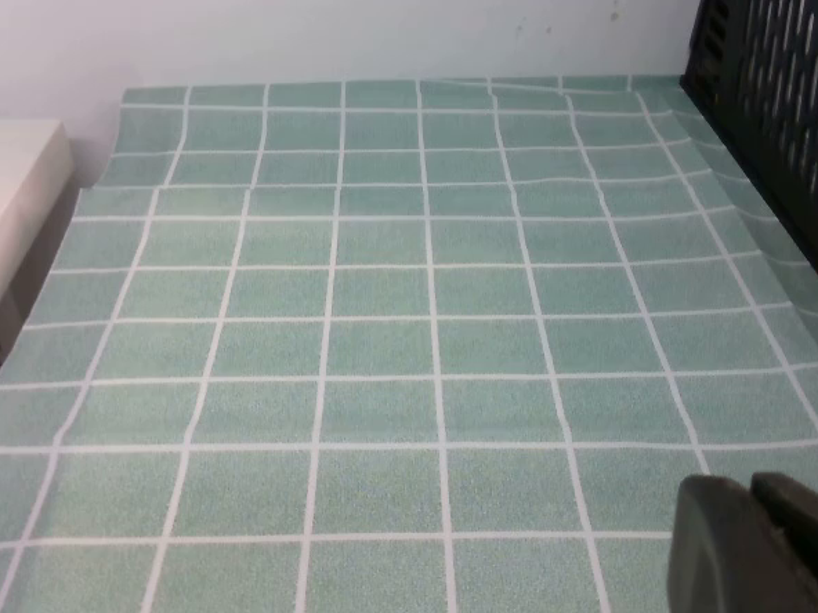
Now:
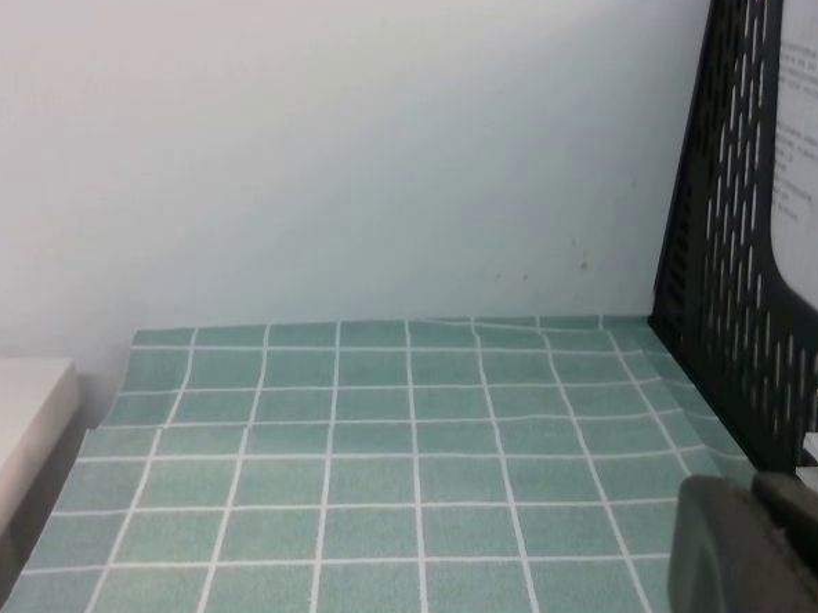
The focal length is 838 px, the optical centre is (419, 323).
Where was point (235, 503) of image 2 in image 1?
[240, 263]
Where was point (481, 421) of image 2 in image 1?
[497, 185]
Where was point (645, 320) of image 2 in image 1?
[678, 81]
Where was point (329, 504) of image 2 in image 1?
[337, 265]
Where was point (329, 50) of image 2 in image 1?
out of view
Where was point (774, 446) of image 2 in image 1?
[809, 205]
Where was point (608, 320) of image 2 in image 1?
[637, 81]
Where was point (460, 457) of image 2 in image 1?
[474, 220]
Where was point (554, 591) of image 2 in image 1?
[569, 347]
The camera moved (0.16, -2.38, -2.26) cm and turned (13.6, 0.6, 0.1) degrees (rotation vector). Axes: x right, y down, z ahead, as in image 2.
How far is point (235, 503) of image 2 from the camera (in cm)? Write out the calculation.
In image 1: (240, 263)
Lens distortion: small
Without the rotation = (240, 263) rotated by (-13.6, -0.6, -0.1) degrees = (229, 464)
Disparity in y = 464 - 503 = -39 px
Pixels from centre = 464 - 323 = 141 px
Depth = (focal length * move down - pixels from centre * move ahead) / disparity = (838 * (-2.38) - 141 * (-2.26)) / (-39) = (-1994.44 - (-318.66)) / (-39) = -1675.78 / (-39) = 43.0 cm
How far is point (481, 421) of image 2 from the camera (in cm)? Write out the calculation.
In image 1: (497, 185)
Lens distortion: small
Without the rotation = (497, 185) rotated by (-13.6, -0.6, -0.1) degrees = (487, 385)
Disparity in y = 385 - 421 = -36 px
Pixels from centre = 385 - 323 = 62 px
Depth = (focal length * move down - pixels from centre * move ahead) / disparity = (838 * (-2.38) - 62 * (-2.26)) / (-36) = (-1994.44 - (-140.12)) / (-36) = -1854.32 / (-36) = 51.5 cm
